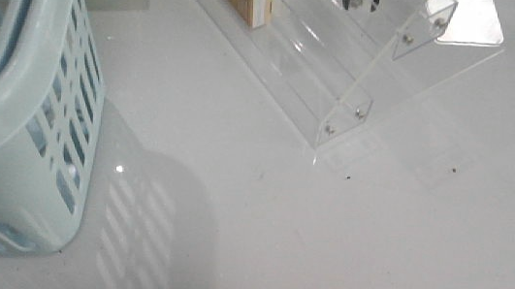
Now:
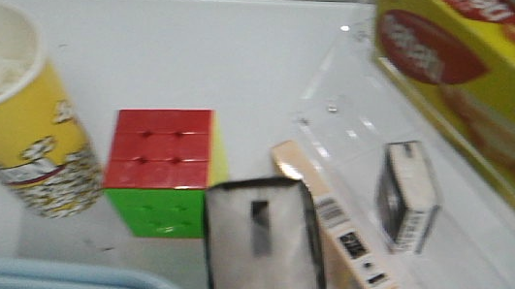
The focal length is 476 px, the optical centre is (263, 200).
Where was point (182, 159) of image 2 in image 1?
out of view
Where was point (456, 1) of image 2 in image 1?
out of view
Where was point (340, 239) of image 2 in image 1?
out of view
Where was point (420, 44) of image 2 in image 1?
out of view
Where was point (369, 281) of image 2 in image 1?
out of view
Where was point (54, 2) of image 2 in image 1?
out of view
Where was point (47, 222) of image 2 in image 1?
out of view
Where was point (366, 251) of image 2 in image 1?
out of view
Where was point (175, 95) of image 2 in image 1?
out of view
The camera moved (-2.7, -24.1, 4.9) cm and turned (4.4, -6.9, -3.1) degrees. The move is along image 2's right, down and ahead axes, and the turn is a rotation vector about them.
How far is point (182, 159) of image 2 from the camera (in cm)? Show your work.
Match in image 1: out of view, so can't triangulate
Depth ≈ 40.5 cm
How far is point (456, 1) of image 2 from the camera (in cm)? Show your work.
Match in image 1: out of view, so can't triangulate
Depth ≈ 28.1 cm
